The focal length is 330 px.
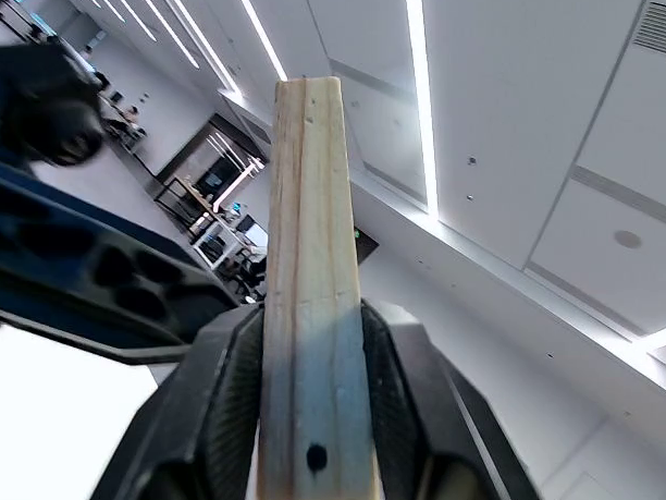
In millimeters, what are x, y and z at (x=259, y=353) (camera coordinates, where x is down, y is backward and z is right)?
(26, -81, -18)

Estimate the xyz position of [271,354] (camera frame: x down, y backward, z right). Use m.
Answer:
(0.027, -0.083, -0.016)

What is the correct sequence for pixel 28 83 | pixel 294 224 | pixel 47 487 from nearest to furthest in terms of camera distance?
pixel 294 224
pixel 28 83
pixel 47 487

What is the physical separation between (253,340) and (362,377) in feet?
0.09

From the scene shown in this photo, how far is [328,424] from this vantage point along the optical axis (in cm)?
7.5

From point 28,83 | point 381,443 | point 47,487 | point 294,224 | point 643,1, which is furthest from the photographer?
point 643,1

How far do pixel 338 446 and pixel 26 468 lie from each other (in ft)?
1.47

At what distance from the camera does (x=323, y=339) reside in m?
0.08

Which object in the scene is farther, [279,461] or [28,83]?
[28,83]

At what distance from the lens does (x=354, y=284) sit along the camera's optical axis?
95 mm

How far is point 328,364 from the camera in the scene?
81 mm

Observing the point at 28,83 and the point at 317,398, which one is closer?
the point at 317,398

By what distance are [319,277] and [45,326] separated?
7.8 centimetres

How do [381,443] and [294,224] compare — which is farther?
[294,224]

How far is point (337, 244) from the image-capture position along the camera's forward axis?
0.336 ft

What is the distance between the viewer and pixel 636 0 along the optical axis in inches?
57.08

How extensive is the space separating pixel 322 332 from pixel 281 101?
103mm

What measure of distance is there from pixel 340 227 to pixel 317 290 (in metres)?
0.03

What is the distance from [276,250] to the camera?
0.10 metres

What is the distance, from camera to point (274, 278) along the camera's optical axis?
0.319 feet

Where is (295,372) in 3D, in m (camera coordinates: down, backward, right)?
(0.031, -0.081, -0.009)

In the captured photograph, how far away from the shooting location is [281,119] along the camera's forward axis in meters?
0.14
